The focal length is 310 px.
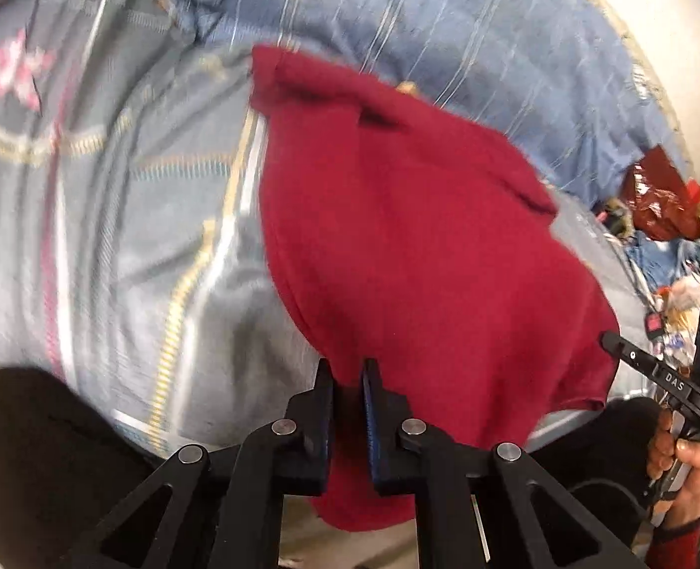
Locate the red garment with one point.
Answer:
[423, 267]

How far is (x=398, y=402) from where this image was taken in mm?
91

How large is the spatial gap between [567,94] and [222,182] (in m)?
0.663

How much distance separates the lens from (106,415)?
0.123 m

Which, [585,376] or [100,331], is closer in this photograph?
[100,331]

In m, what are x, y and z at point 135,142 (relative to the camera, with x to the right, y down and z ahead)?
(-0.178, -0.119, 0.197)

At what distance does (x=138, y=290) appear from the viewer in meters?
0.150

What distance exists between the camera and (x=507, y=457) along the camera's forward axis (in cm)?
6.4

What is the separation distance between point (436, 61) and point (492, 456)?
1.804ft

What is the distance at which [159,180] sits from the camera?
7.50 inches

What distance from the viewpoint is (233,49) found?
0.361m

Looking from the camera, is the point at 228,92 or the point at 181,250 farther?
the point at 228,92

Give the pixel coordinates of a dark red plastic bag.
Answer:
[662, 202]

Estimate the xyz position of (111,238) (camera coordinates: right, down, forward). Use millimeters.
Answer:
(-150, -29, 154)

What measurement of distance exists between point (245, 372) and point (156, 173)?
0.162 m

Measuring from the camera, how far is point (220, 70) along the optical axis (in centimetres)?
28.5

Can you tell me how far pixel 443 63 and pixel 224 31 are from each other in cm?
36.1

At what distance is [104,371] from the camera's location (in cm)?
12.7
